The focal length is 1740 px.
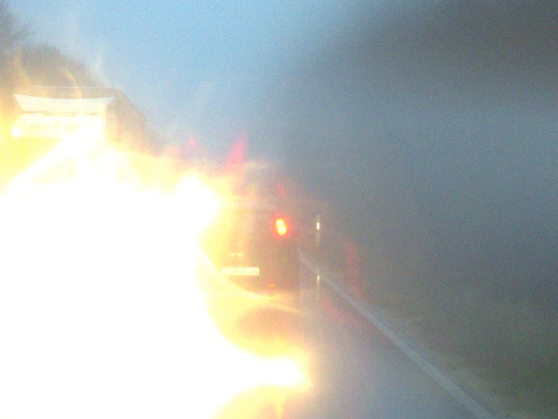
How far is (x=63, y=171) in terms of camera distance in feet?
133

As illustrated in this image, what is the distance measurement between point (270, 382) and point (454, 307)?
2659 mm

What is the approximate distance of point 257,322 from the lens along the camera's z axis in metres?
23.2

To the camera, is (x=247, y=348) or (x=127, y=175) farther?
(x=127, y=175)

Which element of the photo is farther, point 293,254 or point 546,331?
point 293,254

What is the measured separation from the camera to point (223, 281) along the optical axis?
76.0 ft

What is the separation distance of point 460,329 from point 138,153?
24312 mm

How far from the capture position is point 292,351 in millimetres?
23112

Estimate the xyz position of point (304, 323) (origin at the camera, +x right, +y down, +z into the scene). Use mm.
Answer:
(340, 1513, 23199)

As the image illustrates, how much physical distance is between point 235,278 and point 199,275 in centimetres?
47

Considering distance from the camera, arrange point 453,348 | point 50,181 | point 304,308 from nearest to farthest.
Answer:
point 453,348 < point 304,308 < point 50,181

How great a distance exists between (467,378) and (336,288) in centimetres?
811

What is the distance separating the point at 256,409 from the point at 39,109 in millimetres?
20718

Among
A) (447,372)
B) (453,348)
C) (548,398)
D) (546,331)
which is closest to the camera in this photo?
(548,398)

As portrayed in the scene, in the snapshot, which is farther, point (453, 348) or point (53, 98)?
point (53, 98)

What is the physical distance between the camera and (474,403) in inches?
506

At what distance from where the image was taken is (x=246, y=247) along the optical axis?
76.2 ft

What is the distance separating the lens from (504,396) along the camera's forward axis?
13.3 m

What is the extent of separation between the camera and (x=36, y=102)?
42.6 meters

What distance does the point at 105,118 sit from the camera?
41167 mm

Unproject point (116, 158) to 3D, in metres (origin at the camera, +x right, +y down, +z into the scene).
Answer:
(-3.83, -1.20, 41.00)

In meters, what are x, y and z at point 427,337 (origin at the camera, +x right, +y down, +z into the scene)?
(1.65, 1.40, 19.26)

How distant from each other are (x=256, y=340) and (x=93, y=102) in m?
20.7
